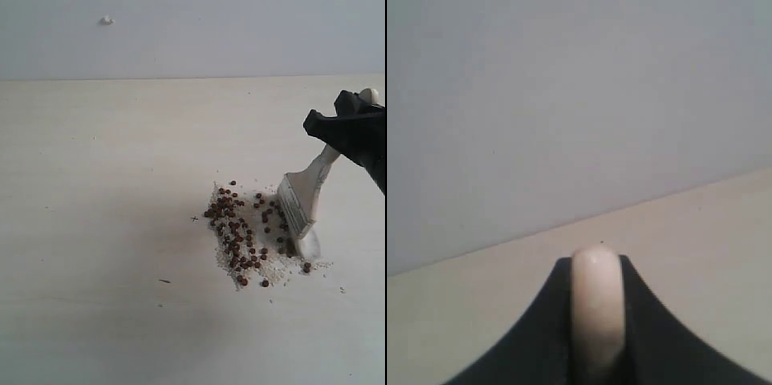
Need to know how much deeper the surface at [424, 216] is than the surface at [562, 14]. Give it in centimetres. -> about 14.6 cm
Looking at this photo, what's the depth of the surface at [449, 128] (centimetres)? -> about 46.9 cm
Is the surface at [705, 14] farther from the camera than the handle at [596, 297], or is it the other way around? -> the surface at [705, 14]
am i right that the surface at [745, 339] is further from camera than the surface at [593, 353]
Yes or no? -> yes
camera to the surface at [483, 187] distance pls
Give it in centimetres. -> about 50.7 cm
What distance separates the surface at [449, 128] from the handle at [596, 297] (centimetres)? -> about 42.0 cm
